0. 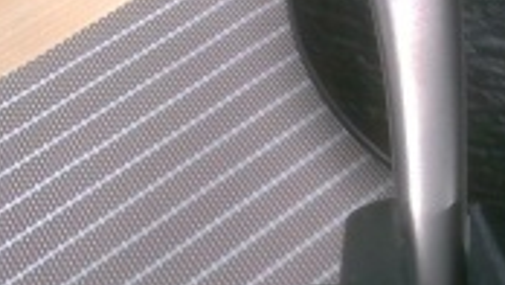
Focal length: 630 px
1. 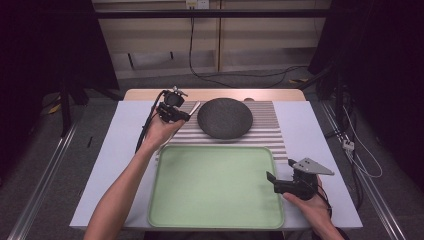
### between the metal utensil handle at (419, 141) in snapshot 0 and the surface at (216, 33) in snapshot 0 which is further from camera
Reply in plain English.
As for the metal utensil handle at (419, 141) in snapshot 0 and the surface at (216, 33) in snapshot 0, the farther away is the surface at (216, 33) in snapshot 0.

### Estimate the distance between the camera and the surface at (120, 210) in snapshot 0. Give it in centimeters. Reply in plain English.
The surface at (120, 210) in snapshot 0 is at a depth of 22.8 cm.

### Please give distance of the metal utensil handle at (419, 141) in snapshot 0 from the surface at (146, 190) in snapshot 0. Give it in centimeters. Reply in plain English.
Measured point to point, the metal utensil handle at (419, 141) in snapshot 0 and the surface at (146, 190) in snapshot 0 are 15.1 cm apart.

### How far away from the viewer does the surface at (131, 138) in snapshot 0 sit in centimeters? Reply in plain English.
The range from the camera to the surface at (131, 138) in snapshot 0 is 24.1 cm.

